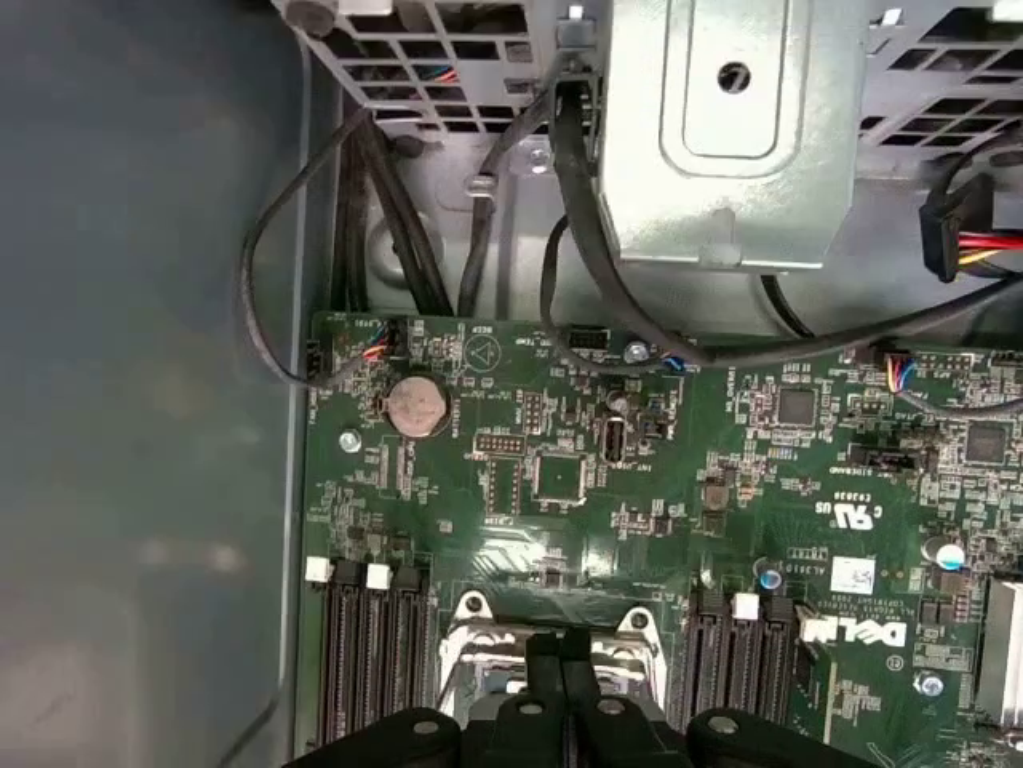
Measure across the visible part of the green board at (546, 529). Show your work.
True span ≈ 22.6 cm
Edges: (305, 507), (993, 572)
Apparent span = √((993 - 305)² + (572 - 507)²) = 691 px
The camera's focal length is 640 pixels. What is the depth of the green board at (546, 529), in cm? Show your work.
Depth = focal length × true span / apparent span = 640 × 22.6 / 691 = 20.9 cm
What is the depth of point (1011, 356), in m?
0.194
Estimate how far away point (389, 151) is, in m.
0.225
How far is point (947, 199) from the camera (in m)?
0.155
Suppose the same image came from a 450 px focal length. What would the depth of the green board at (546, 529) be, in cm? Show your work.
Depth = focal length × true span / apparent span = 450 × 22.6 / 691 = 14.7 cm
